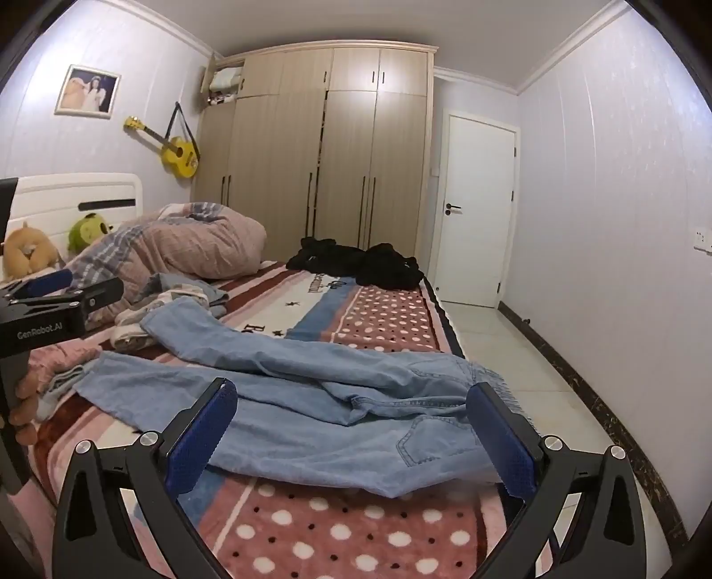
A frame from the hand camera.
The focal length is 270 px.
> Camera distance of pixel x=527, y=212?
around 211.2 cm
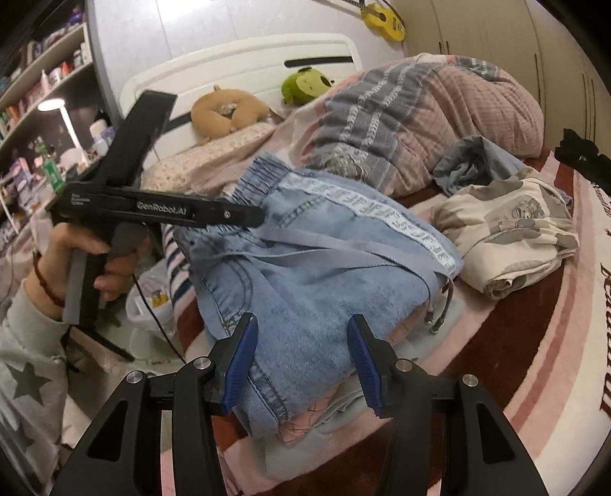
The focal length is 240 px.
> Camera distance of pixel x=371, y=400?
around 7.0 cm
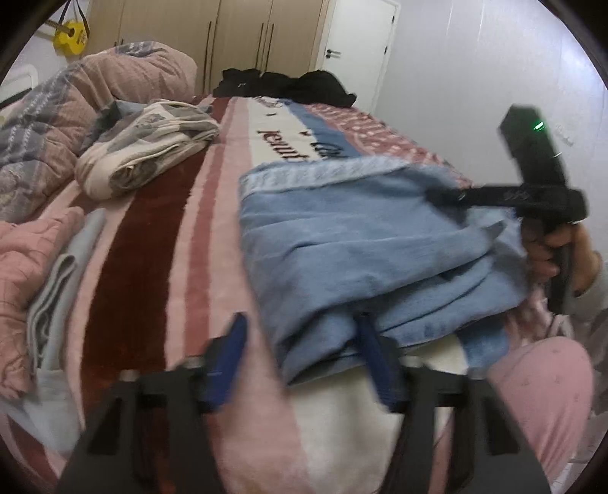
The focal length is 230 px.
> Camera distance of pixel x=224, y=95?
around 85.5 cm
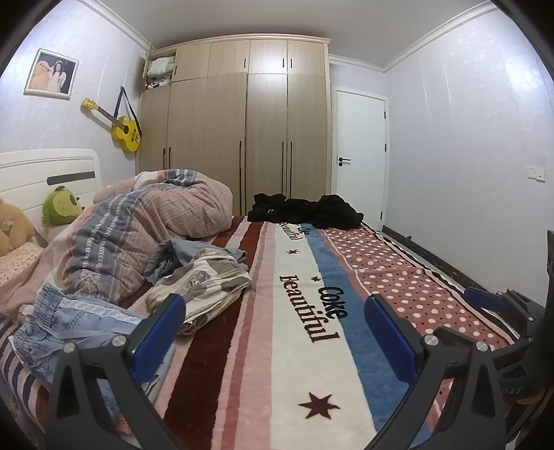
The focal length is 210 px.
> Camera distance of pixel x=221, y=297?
around 43.6 cm
